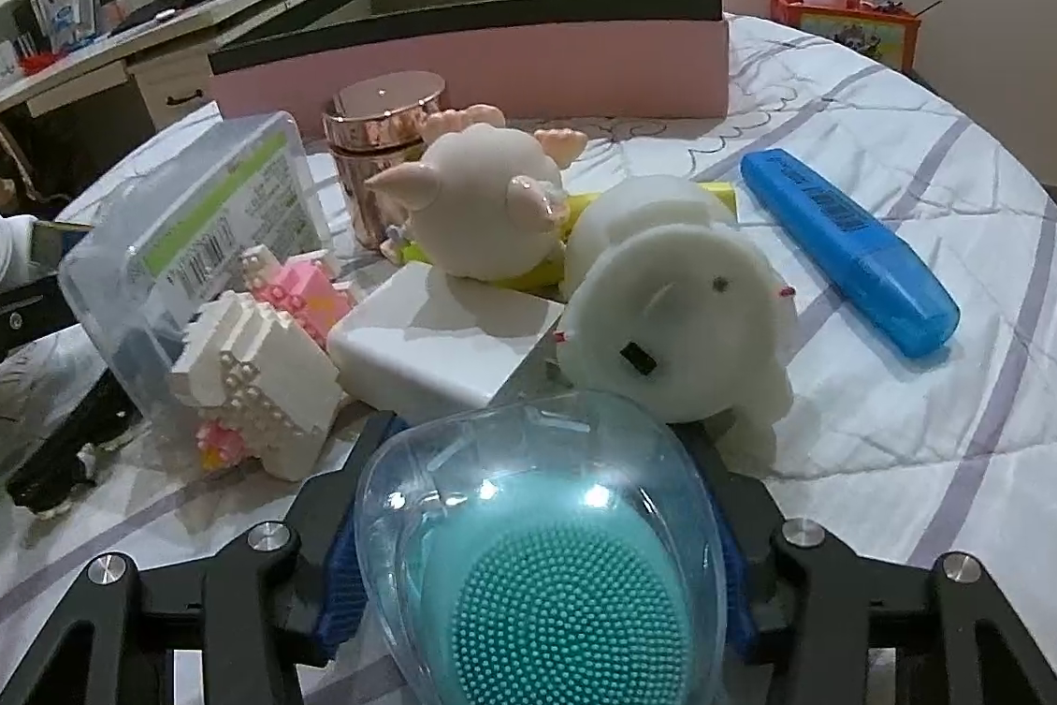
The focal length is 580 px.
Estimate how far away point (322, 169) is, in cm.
25.6
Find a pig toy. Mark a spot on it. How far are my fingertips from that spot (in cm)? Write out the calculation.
Where the fingertips would meet: pixel (534, 439), depth ≈ 12.9 cm
Pig toy: pixel (486, 202), depth ≈ 12.9 cm
Forward = object depth - fingertip depth = 12.9 - 12.9 = 0.0 cm
Right of the fingertips ≈ -1.1 cm
Down from the fingertips ≈ -5.4 cm
Total distance = √(forward² + right² + down²) = √(0.0² + (-1.1)² + (-5.4)²) = 5.5 cm
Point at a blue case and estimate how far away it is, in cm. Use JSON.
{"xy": [876, 270], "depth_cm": 13.4}
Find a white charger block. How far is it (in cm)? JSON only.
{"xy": [435, 346], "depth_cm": 13.0}
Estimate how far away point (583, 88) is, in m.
0.253
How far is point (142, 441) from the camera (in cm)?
13.4
